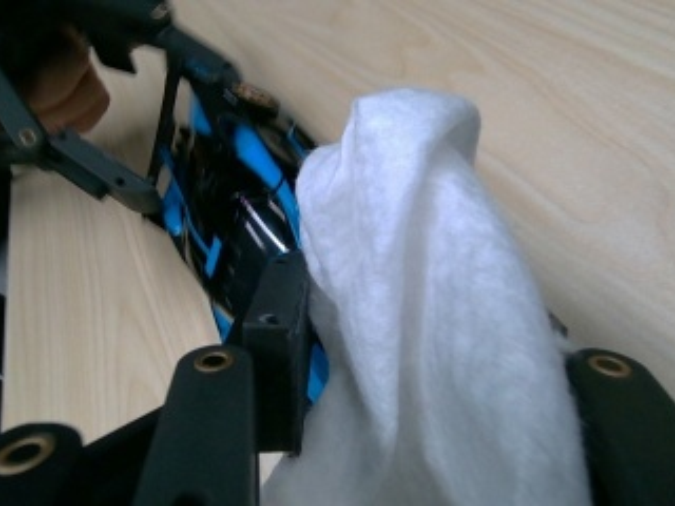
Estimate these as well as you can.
estimated depth of the car at (239, 211): 144 mm.
the white wipe at (418, 317) distance from lens: 80 mm.
depth at the surface at (456, 334): 74 mm.
sensor-to-surface at (241, 199) distance: 144 mm.
